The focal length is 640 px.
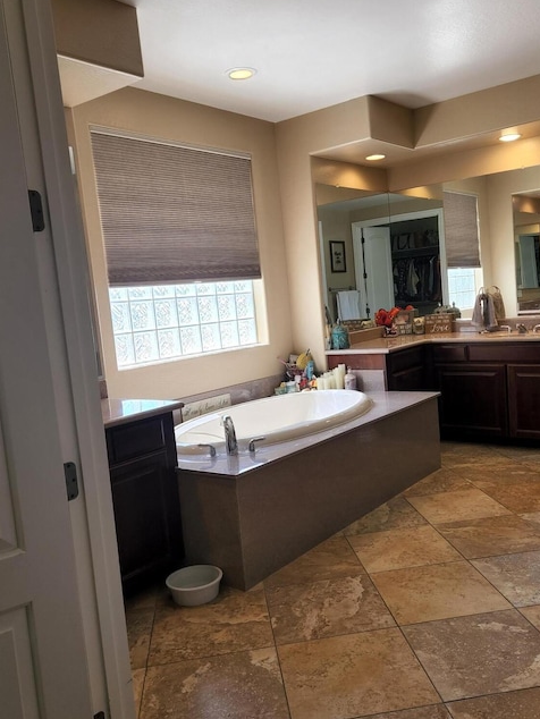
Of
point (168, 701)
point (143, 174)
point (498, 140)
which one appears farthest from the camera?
point (498, 140)

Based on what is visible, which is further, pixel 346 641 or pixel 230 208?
pixel 230 208

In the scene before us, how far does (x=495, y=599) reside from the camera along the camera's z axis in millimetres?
2546

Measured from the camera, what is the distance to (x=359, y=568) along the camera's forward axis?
2.96 m

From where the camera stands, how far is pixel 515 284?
5133 millimetres

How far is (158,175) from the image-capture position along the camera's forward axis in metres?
4.15

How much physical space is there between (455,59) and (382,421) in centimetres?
226

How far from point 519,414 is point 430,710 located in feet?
10.3

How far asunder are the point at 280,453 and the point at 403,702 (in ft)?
4.40

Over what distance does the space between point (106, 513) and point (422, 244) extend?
15.0 ft

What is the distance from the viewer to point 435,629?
2.38m

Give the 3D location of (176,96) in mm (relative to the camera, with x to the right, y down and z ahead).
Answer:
(-610, -1720, 4236)

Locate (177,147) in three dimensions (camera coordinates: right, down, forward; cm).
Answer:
(-61, -140, 427)

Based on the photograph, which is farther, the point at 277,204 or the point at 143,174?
the point at 277,204

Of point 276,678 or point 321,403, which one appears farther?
point 321,403

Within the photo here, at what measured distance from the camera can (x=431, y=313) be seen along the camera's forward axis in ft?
18.2

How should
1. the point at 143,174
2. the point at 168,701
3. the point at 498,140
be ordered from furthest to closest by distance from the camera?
1. the point at 498,140
2. the point at 143,174
3. the point at 168,701

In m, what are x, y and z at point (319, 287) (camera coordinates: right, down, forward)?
(0.39, -0.56, 4.95)

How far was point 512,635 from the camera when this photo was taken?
2278 mm

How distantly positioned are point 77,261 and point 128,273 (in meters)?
2.57

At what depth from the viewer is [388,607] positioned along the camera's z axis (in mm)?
2576

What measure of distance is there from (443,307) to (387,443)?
6.91ft

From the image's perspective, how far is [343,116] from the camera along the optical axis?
4.66 m
